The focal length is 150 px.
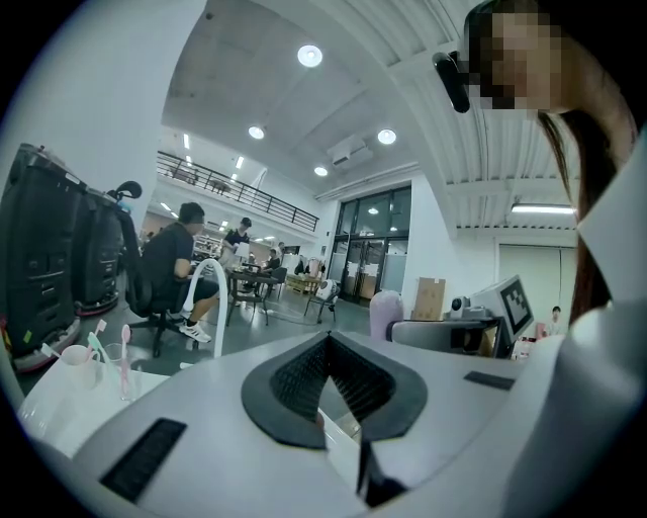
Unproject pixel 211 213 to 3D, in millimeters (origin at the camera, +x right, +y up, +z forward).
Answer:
(-4367, 1661, 4986)

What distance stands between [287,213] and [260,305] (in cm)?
471.8

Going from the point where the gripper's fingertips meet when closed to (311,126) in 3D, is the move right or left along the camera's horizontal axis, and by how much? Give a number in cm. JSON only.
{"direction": "left", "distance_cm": 46.5}

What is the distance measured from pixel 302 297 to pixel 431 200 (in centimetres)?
479.5

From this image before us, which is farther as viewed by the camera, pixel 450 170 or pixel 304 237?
pixel 304 237

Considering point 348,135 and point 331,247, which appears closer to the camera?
point 348,135

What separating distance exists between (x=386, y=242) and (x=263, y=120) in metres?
6.061

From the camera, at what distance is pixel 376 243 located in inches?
209.90

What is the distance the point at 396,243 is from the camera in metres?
4.816

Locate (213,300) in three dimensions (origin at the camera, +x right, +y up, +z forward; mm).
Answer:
(-908, -358, 1060)

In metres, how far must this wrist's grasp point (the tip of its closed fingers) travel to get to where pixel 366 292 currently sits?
5.343

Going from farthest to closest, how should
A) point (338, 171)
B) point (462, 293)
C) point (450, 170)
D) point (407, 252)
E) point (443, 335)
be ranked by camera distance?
point (338, 171) → point (407, 252) → point (462, 293) → point (450, 170) → point (443, 335)

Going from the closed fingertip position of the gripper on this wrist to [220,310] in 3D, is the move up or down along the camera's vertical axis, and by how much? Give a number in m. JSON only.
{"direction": "down", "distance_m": 0.055}

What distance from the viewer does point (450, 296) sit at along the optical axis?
3007 mm

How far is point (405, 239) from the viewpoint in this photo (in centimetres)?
460.8

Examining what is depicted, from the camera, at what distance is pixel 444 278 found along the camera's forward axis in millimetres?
3203

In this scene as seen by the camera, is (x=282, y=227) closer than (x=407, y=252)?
No

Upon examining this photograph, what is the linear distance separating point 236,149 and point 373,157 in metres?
5.210

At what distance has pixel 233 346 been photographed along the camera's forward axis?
47.15 inches

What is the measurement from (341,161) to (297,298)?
4.562 metres

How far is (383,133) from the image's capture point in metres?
3.489

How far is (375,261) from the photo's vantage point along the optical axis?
17.040 ft

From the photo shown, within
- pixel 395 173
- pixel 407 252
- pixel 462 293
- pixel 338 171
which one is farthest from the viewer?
pixel 338 171

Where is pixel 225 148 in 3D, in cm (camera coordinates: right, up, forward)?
(-378.5, 415.4, 448.7)

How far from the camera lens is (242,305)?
2.439 m

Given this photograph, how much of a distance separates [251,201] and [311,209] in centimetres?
287.2

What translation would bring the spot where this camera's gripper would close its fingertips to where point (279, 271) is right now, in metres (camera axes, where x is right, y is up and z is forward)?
(-1.132, -0.305, 3.542)
